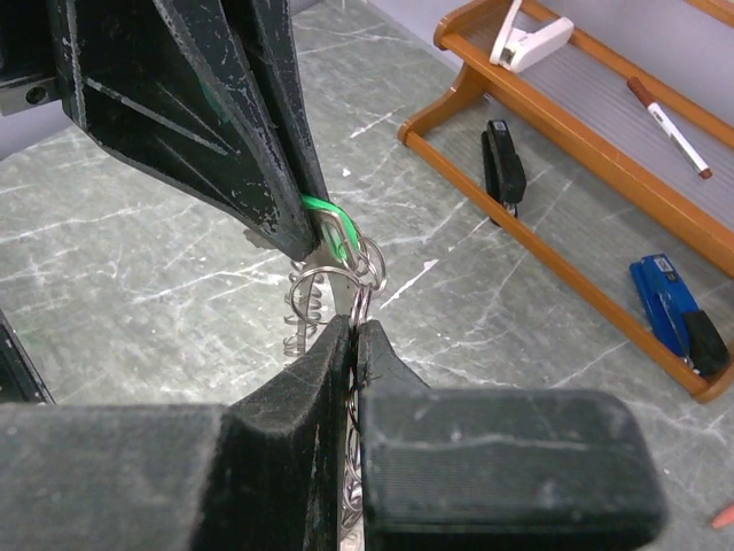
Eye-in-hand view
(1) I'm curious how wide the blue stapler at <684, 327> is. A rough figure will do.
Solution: approximately 5cm
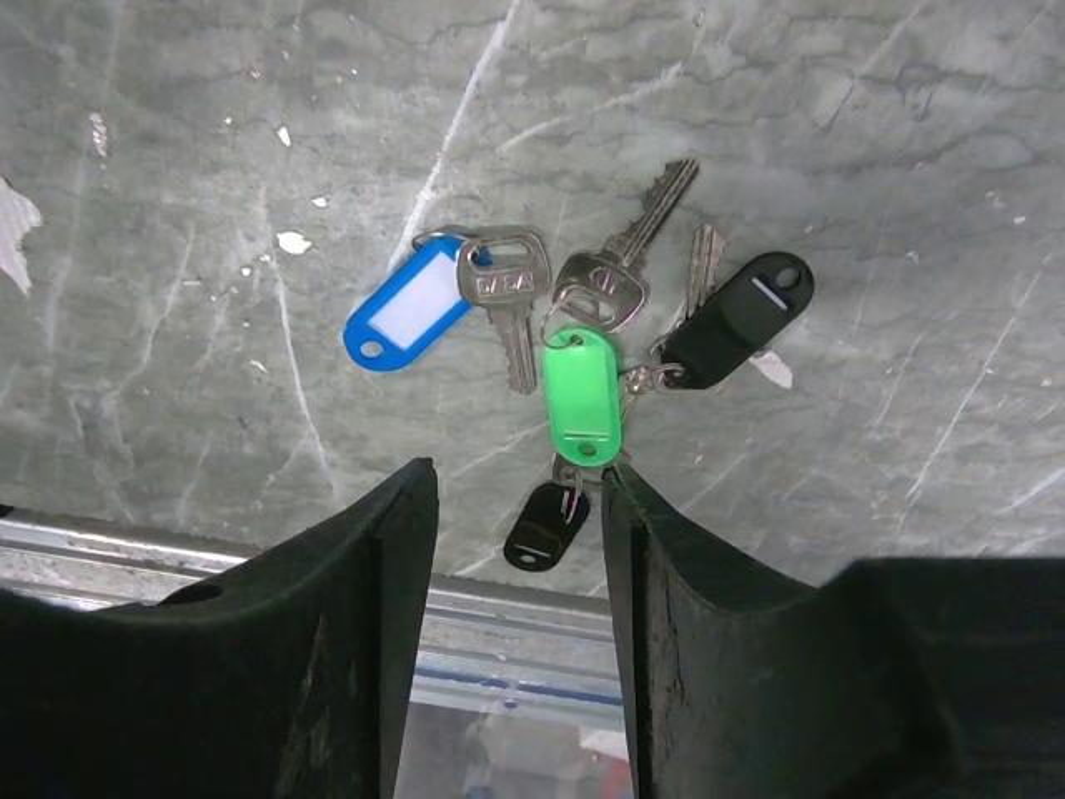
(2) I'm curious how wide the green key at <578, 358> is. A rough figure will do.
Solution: approximately 2cm
